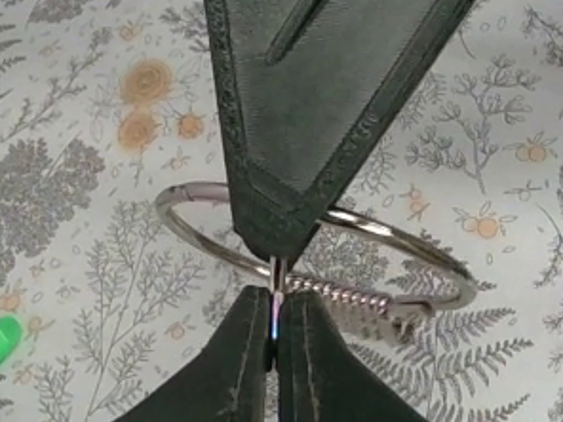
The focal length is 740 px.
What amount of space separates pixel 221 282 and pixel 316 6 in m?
0.33

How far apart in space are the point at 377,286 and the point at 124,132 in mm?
212

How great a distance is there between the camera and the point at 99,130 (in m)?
0.52

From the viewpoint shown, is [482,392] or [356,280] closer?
[482,392]

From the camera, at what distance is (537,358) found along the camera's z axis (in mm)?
391

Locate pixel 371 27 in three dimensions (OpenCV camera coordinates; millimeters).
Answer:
(17, -34, 137)

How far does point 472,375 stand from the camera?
1.295 feet

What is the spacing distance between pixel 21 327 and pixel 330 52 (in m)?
0.39

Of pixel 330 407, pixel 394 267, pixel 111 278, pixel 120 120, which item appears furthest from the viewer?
pixel 120 120

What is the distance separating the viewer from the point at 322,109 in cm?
13.5

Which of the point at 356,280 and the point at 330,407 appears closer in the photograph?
the point at 330,407

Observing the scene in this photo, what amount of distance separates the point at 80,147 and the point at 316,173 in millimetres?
414

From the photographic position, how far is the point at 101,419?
0.43m

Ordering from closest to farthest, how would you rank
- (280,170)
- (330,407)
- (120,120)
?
(330,407)
(280,170)
(120,120)

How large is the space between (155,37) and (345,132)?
1.459 feet

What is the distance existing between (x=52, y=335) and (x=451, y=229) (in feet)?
0.83

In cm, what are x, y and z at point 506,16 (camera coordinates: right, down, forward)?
(15.1, -13.0, 49.2)

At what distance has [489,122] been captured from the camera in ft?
1.51

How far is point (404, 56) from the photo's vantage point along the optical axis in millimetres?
132

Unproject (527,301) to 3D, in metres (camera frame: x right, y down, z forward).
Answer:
(0.136, 0.050, 0.406)

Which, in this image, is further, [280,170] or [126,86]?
[126,86]

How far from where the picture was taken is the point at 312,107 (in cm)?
13.5

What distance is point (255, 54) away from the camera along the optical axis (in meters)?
0.14
